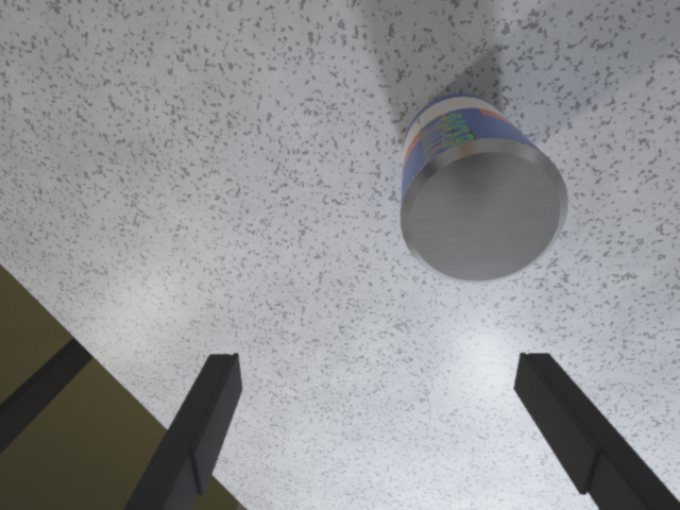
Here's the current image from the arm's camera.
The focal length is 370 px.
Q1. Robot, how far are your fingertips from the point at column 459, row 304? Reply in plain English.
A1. From the fingertips, the distance to the point at column 459, row 304 comes to 23.6 centimetres.

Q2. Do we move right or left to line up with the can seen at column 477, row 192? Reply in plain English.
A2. Measured against the claw, the can seen at column 477, row 192 lies right.

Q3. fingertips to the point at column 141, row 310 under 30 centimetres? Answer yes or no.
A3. No.

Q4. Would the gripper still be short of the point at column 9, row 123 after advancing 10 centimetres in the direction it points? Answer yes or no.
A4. Yes.

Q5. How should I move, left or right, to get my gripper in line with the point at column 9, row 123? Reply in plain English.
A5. Relative to the gripper, the point at column 9, row 123 is on the left.

